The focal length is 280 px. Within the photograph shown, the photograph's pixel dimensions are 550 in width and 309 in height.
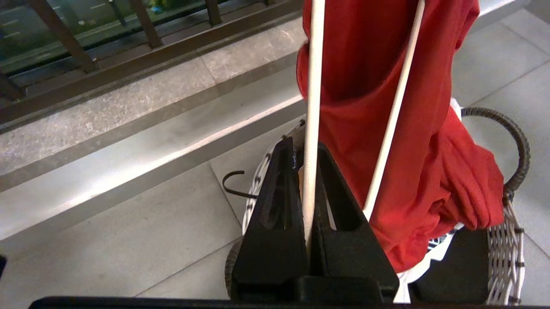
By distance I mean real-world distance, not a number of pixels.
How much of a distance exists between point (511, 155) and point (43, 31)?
1.142 meters

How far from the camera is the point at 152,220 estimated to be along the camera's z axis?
734 millimetres

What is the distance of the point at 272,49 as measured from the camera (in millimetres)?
618

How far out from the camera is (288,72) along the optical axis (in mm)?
695

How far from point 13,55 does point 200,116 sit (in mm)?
347

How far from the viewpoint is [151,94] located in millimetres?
563

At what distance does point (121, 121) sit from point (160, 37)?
0.620 feet

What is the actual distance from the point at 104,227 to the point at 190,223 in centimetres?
23.2

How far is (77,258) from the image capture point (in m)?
0.689

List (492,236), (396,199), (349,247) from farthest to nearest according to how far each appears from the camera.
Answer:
1. (492,236)
2. (396,199)
3. (349,247)

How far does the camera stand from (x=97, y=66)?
527mm

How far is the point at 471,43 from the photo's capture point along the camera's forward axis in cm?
101.0

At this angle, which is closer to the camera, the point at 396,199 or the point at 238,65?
the point at 396,199

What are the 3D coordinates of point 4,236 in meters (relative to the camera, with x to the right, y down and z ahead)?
(-0.625, 0.178, 0.629)

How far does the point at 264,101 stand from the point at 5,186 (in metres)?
0.562

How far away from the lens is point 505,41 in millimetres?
1004

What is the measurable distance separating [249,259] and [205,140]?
27.57 inches

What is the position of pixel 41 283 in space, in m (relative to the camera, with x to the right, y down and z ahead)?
(-0.570, 0.301, 0.664)

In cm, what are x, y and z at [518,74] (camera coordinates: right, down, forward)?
(82.1, -28.8, 92.4)

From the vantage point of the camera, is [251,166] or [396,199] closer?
[396,199]

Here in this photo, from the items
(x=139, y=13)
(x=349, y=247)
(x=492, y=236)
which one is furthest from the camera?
(x=139, y=13)

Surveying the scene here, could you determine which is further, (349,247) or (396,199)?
(396,199)

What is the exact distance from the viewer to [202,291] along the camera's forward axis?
0.650m
